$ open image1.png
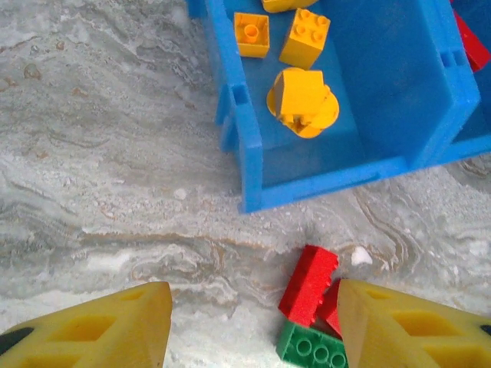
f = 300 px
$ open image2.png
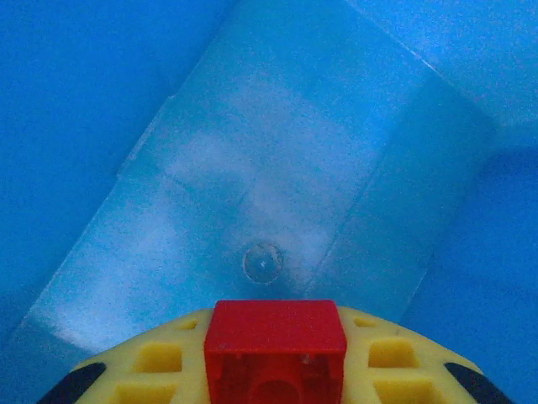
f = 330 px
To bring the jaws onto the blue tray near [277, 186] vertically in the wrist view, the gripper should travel 2.2 centimeters up.
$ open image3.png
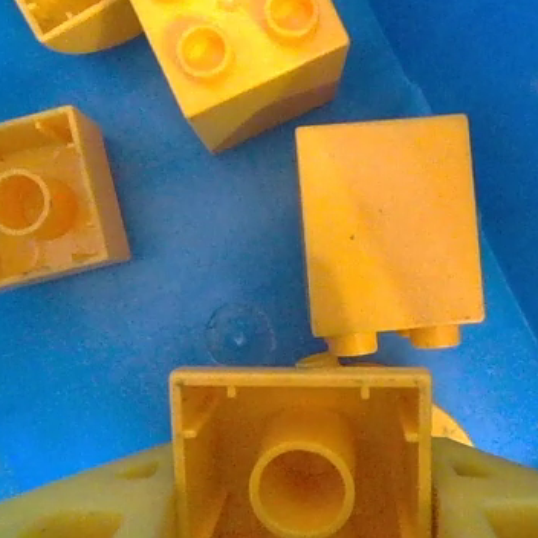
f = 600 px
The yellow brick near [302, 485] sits 1.3 centimeters from the gripper's fingertips.
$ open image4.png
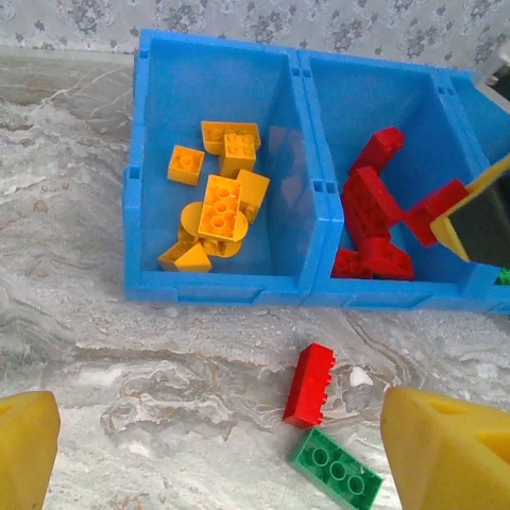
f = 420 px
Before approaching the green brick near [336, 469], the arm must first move 9.3 centimeters to the right and 21.5 centimeters down.
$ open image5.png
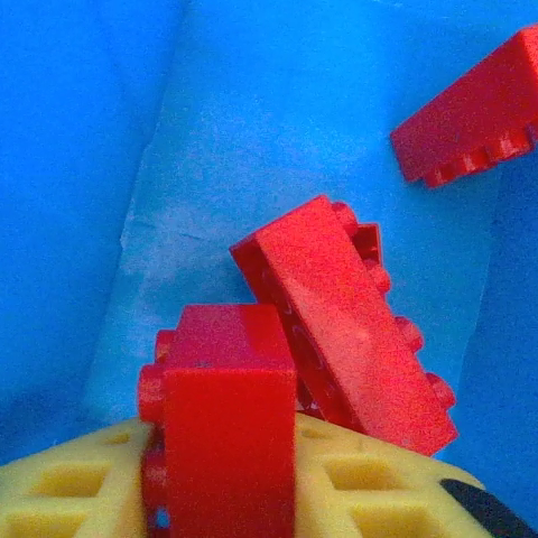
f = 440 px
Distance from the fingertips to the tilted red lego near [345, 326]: 3.7 centimeters.
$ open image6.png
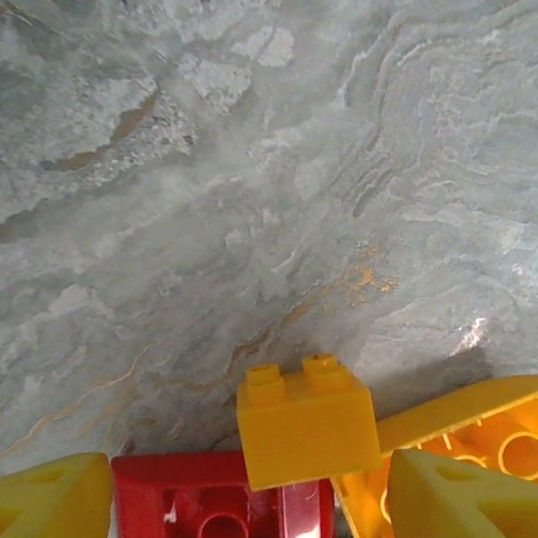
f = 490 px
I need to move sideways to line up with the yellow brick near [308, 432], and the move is 1.4 centimeters to the right.
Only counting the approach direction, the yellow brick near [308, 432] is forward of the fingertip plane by 2.0 centimeters.
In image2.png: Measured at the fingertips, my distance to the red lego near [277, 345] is 3.1 centimeters.
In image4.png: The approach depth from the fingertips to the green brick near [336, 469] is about 15.0 centimeters.
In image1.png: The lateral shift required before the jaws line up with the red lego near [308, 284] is 4.6 centimeters to the right.
